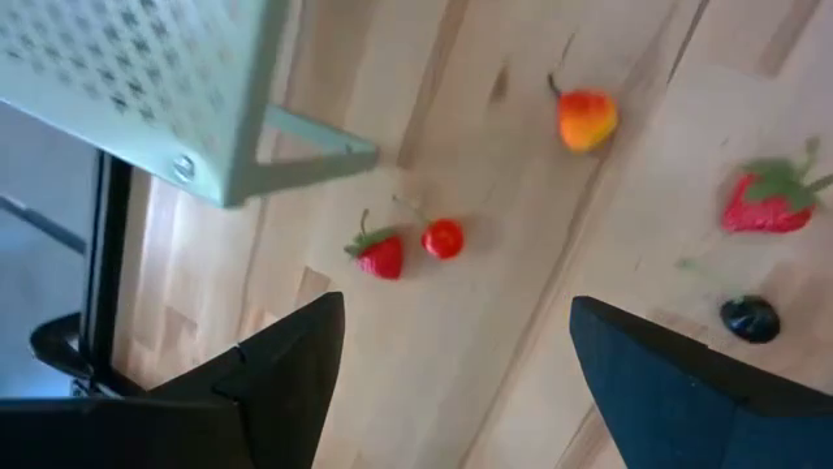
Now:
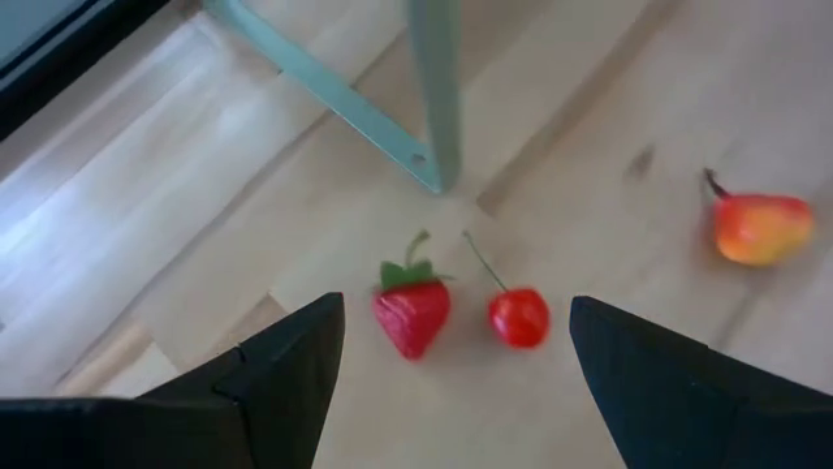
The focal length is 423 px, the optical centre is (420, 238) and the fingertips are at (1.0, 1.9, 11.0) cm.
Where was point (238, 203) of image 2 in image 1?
[262, 220]
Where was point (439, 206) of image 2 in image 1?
[375, 177]
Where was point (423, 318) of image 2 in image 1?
[387, 261]
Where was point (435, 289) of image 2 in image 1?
[383, 246]
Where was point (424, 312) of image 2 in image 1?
[383, 261]
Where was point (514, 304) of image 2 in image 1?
[434, 233]
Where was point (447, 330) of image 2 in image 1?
[409, 256]
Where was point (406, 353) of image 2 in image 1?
[388, 278]
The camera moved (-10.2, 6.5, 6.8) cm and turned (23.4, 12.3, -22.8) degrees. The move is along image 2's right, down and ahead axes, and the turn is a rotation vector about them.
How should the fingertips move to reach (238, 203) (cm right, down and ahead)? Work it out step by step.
Match in image 1: (262, 220)
Lens distortion: small
With the camera's turn undone = (262, 220) rotated by (-23.4, -12.3, 22.8) degrees = (127, 311)
Parallax in x = 127 - 238 = -111 px
Pixels from centre = 127 - 420 = -293 px
Depth = (focal length * move right - pixels from centre * move ahead) / parallax = (423 * (-10.2) - (-293) * 6.8) / (-111) = (-4314.6 - (-1992.4)) / (-111) = -2322.2 / (-111) = 20.9 cm
Right of the camera = (x - centre x) * depth / focal length = (238 - 420) * 20.9 / 423 = -9.0 cm
Down from the camera = (y - centre y) * depth / focal length = (203 - 238) * 20.9 / 423 = -1.7 cm
Offset = (right, down, depth) - fingertips = (-9.0, -1.7, 20.9) - (1.0, 1.9, 11.0) = (-10.0, -3.6, 9.9) cm
If I closed now, would that point be between the fingertips? no
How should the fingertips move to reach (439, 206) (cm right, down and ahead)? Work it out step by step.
Match in image 1: (375, 177)
Lens distortion: small
With the camera's turn undone = (375, 177) rotated by (-23.4, -12.3, 22.8) degrees = (273, 317)
Parallax in x = 273 - 439 = -166 px
Pixels from centre = 273 - 420 = -147 px
Depth = (focal length * move right - pixels from centre * move ahead) / parallax = (423 * (-10.2) - (-147) * 6.8) / (-166) = (-4314.6 - (-999.6)) / (-166) = -3315 / (-166) = 20.0 cm
Right of the camera = (x - centre x) * depth / focal length = (439 - 420) * 20.0 / 423 = 0.9 cm
Down from the camera = (y - centre y) * depth / focal length = (206 - 238) * 20.0 / 423 = -1.5 cm
Offset = (right, down, depth) - fingertips = (0.9, -1.5, 20.0) - (1.0, 1.9, 11.0) = (-0.1, -3.4, 9.0) cm
If I closed now, would that point be between the fingertips? no
